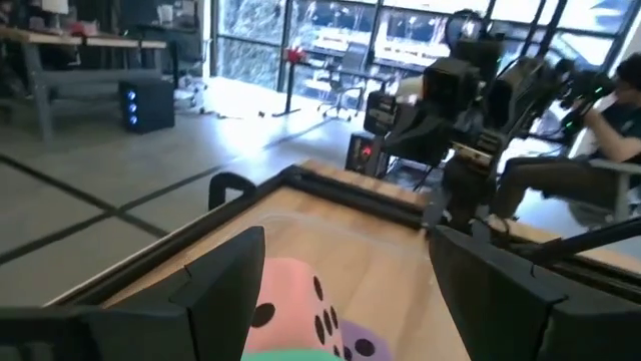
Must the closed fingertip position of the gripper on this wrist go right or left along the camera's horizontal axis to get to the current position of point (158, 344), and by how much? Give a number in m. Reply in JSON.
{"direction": "left", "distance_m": 0.034}

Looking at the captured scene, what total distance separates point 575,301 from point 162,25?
4705 mm

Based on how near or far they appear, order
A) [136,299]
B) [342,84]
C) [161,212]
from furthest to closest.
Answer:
[342,84] > [161,212] > [136,299]

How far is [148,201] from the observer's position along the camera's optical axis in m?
2.19

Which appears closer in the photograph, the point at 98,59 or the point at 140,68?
the point at 98,59

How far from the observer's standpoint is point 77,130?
312.7 cm

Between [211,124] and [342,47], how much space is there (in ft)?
7.04

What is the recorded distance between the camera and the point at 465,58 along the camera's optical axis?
40.7 cm

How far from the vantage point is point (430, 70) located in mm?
382

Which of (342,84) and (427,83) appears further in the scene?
(342,84)

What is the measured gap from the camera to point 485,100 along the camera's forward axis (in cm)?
42.8

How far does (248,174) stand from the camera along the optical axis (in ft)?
9.28

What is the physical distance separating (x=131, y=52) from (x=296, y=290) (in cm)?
411.5

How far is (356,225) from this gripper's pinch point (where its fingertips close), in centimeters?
51.0

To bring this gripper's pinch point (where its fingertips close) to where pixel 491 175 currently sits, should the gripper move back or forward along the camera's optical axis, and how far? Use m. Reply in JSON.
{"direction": "forward", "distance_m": 0.254}

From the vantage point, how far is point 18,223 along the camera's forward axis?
5.796ft

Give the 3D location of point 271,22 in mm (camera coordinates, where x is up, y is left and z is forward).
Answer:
(2466, 777, 4942)

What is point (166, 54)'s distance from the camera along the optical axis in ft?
13.44

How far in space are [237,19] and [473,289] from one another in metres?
5.89

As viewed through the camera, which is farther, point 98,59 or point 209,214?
point 98,59

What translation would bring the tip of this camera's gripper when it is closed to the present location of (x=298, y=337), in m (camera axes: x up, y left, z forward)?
(-0.065, 0.023, 0.067)

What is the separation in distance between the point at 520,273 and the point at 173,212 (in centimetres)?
229.2

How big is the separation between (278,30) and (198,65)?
1.34m

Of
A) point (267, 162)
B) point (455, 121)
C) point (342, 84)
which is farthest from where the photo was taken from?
point (342, 84)

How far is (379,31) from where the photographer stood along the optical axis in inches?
172.38

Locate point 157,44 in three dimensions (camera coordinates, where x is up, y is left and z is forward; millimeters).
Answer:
(1498, 1778, 3465)

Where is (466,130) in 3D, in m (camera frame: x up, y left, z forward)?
(0.064, -0.173, 0.390)
